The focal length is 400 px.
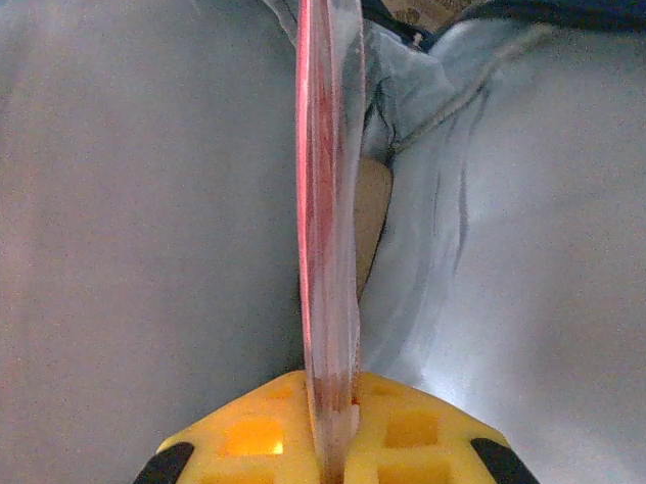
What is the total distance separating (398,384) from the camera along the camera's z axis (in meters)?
0.082

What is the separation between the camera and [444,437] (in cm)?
6.3

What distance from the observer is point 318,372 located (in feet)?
0.235

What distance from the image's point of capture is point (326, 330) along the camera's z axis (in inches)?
2.82

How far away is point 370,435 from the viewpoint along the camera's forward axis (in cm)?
6.6

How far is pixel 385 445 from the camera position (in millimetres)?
66

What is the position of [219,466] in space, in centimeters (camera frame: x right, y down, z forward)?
(-1.5, 3.2, 5.7)

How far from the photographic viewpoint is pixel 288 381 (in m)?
0.085

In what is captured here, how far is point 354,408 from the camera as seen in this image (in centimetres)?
7.1

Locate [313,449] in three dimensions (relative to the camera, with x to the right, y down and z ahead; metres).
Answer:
(-0.001, 0.032, 0.061)

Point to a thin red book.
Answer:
(328, 201)
